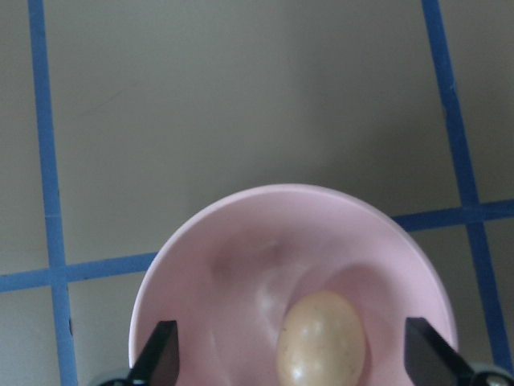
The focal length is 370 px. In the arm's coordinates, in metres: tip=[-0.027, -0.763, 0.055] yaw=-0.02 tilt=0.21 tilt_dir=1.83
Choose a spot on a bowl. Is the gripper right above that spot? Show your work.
Bowl: pixel (242, 242)
Going straight down, the gripper lands at: (287, 313)
Gap right in the picture: about -0.022 m
Gap up in the picture: about 0.037 m
Picture right, in the arm's axes = (cos(yaw), sin(yaw)) = (cos(-0.02), sin(-0.02)) = (1.000, -0.020)
Picture up, in the arm's axes = (-sin(yaw), cos(yaw)) = (0.020, 1.000)
Move = gap right * picture right + gap up * picture up = -0.022 * (1.000, -0.020) + 0.037 * (0.020, 1.000) = (-0.021, 0.037) m
Target = tip + move = (-0.027, -0.763) + (-0.021, 0.037) = (-0.048, -0.726) m
Distance to move = sqrt((-0.021)^2 + 0.037^2) = 0.043 m
Lined up (within 0.02 m)? 0.043 >= 0.02, so no
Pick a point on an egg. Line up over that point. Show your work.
Egg: pixel (321, 342)
Going straight down, the gripper lands at: (287, 313)
Gap right in the picture: about 0.016 m
Gap up in the picture: about -0.012 m
Picture right, in the arm's axes = (cos(yaw), sin(yaw)) = (cos(-0.02), sin(-0.02)) = (1.000, -0.020)
Picture up, in the arm's axes = (-sin(yaw), cos(yaw)) = (0.020, 1.000)
Move = gap right * picture right + gap up * picture up = 0.016 * (1.000, -0.020) + (-0.012) * (0.020, 1.000) = (0.016, -0.012) m
Target = tip + move = (-0.027, -0.763) + (0.016, -0.012) = (-0.011, -0.775) m
Distance to move = sqrt(0.016^2 + (-0.012)^2) = 0.02000 m
Lined up before moving (within 0.02 m)? 0.02000 >= 0.02, so no
